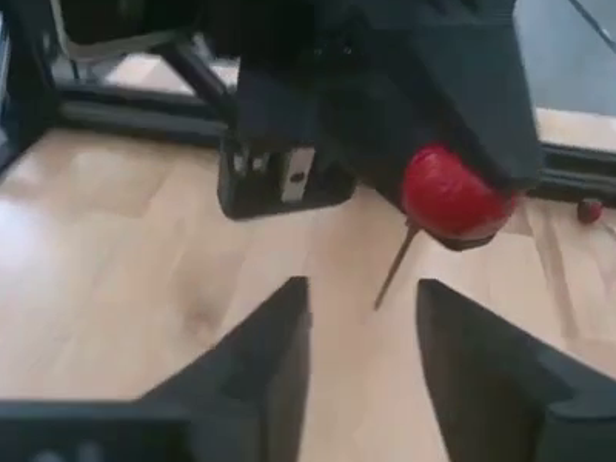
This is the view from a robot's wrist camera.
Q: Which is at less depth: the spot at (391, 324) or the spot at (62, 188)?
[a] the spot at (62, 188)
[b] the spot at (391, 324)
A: b
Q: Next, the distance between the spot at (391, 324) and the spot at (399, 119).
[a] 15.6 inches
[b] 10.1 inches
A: b
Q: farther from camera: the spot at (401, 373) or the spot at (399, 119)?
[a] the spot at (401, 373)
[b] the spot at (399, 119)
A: a
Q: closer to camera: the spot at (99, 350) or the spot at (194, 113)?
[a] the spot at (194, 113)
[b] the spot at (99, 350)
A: b
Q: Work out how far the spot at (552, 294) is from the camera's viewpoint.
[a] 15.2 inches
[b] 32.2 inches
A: a
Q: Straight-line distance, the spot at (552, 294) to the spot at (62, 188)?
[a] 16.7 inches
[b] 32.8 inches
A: a
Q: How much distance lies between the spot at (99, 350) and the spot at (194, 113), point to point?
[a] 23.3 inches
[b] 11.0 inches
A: b
